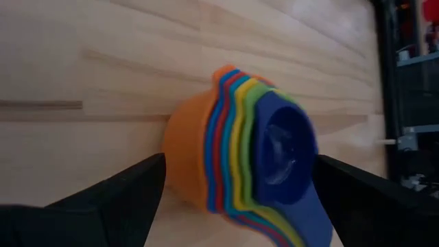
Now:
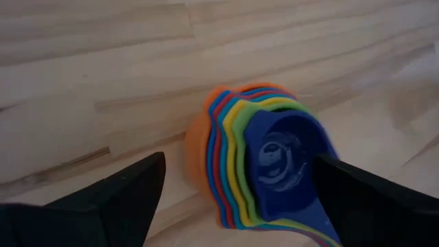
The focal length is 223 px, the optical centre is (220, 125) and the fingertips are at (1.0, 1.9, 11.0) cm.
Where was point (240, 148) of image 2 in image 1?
[248, 120]
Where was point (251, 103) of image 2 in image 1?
[262, 84]
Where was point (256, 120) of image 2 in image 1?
[266, 99]
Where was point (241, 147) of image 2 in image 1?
[249, 119]
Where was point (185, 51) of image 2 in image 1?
[188, 39]
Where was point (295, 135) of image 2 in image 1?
[288, 132]
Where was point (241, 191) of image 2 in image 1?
[240, 166]
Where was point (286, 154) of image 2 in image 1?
[275, 148]
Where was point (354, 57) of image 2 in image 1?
[319, 104]
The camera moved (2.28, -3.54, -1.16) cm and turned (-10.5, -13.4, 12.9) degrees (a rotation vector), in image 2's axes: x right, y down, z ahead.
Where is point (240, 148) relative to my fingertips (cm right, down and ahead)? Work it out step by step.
In image 1: (248, 120)
Lens distortion: small
With the camera's turn undone = (248, 120) rotated by (10.5, 13.4, -12.9) degrees = (298, 64)
Parallax in y = 64 - 148 = -84 px
Pixels from centre = 64 - 125 = -61 px
Depth = (focal length * move down - pixels from centre * move ahead) / parallax = (223 * (-3.54) - (-61) * (-1.16)) / (-84) = (-789.42 - 70.76) / (-84) = -860.18 / (-84) = 10.2 cm
Right of the camera = (x - centre x) * depth / focal length = (240 - 220) * 10.2 / 223 = 0.9 cm
Down from the camera = (y - centre y) * depth / focal length = (148 - 125) * 10.2 / 223 = 1.1 cm
Offset = (right, down, depth) - fingertips = (0.9, 1.1, 10.2) - (1.0, 1.9, 11.0) = (-0.1, -0.8, -0.8) cm
Would closing now pinch that exact spot? maybe
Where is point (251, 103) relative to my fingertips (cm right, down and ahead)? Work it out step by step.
In image 1: (262, 84)
Lens distortion: small
With the camera's turn undone = (262, 84) rotated by (10.5, 13.4, -12.9) degrees = (307, 19)
Parallax in y = 19 - 103 = -84 px
Pixels from centre = 19 - 125 = -106 px
Depth = (focal length * move down - pixels from centre * move ahead) / parallax = (223 * (-3.54) - (-106) * (-1.16)) / (-84) = (-789.42 - 122.96) / (-84) = -912.38 / (-84) = 10.9 cm
Right of the camera = (x - centre x) * depth / focal length = (251 - 220) * 10.9 / 223 = 1.5 cm
Down from the camera = (y - centre y) * depth / focal length = (103 - 125) * 10.9 / 223 = -1.1 cm
Offset = (right, down, depth) - fingertips = (1.5, -1.1, 10.9) - (1.0, 1.9, 11.0) = (0.5, -3.0, -0.1) cm
Would closing now pinch that exact spot? no
